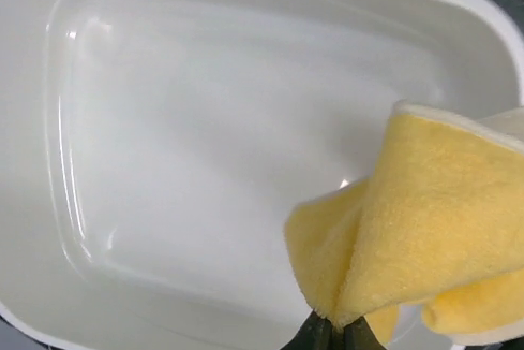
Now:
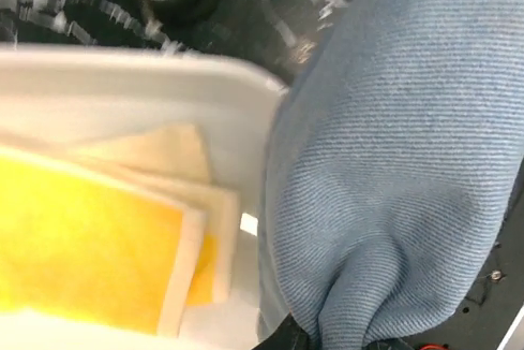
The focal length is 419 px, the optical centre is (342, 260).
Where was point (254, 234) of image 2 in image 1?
hidden
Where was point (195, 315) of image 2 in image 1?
hidden
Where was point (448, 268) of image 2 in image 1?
moved
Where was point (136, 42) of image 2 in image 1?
out of view
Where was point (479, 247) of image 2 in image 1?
moved
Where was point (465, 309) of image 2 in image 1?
out of view
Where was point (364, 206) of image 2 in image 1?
moved
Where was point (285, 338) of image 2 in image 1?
on the gripper
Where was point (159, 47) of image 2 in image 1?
out of view
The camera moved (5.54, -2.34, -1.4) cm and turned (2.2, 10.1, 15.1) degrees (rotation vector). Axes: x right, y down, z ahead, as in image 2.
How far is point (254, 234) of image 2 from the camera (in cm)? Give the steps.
In image 1: hidden, so can't triangulate
Estimated depth ≈ 34.5 cm
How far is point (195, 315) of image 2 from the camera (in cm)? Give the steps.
In image 1: hidden, so can't triangulate
Estimated depth ≈ 35.7 cm
